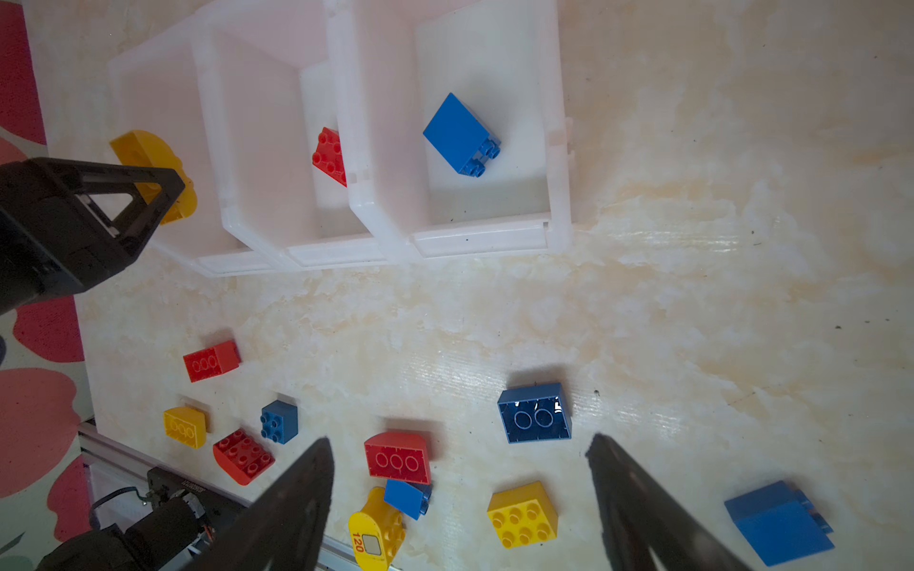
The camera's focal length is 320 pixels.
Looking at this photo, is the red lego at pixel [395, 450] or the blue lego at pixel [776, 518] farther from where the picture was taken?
the red lego

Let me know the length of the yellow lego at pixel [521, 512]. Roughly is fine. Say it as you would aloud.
five centimetres

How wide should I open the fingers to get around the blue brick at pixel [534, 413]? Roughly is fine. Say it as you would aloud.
five centimetres

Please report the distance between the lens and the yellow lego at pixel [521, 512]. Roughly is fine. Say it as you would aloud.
twenty-six centimetres

